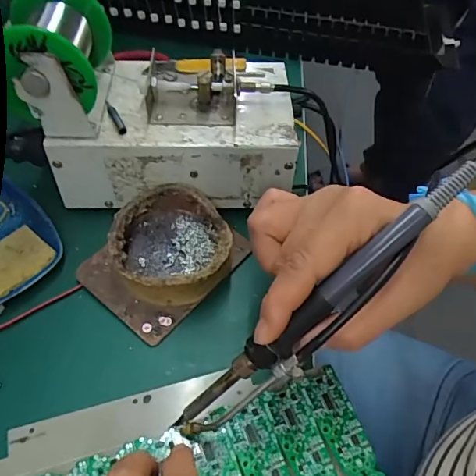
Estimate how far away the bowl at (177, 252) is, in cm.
33.0
